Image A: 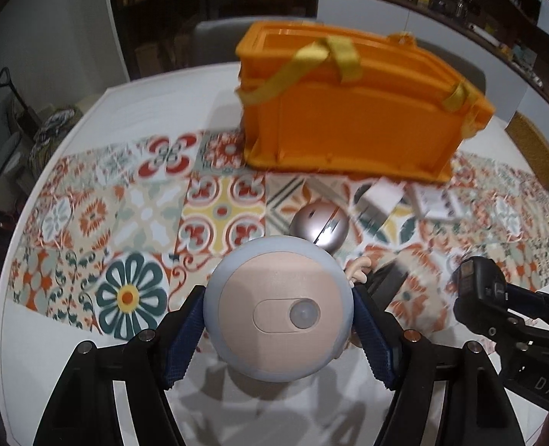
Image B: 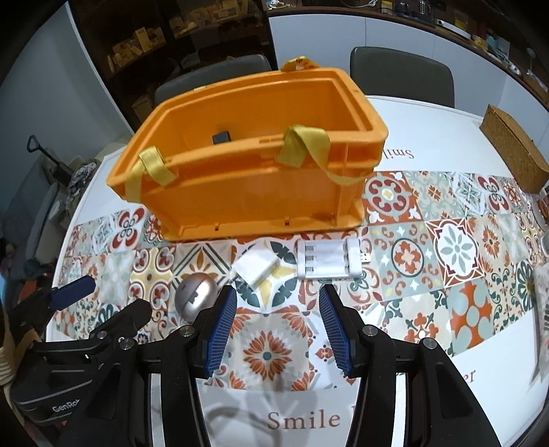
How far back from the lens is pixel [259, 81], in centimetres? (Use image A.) 17.6
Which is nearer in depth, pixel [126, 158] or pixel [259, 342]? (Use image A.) pixel [259, 342]
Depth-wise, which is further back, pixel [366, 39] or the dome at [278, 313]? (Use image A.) pixel [366, 39]
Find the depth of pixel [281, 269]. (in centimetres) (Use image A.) 9.5
